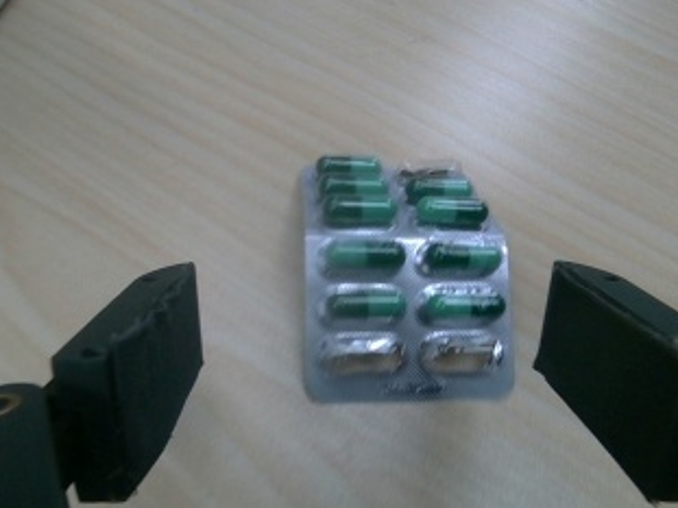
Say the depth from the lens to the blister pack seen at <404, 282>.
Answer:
about 13.0 cm
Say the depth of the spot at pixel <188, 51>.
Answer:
about 18.5 cm
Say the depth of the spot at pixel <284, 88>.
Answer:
about 18.2 cm
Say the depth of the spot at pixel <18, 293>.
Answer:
about 13.1 cm
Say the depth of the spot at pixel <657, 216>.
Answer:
about 17.4 cm
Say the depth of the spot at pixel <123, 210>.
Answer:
about 14.8 cm
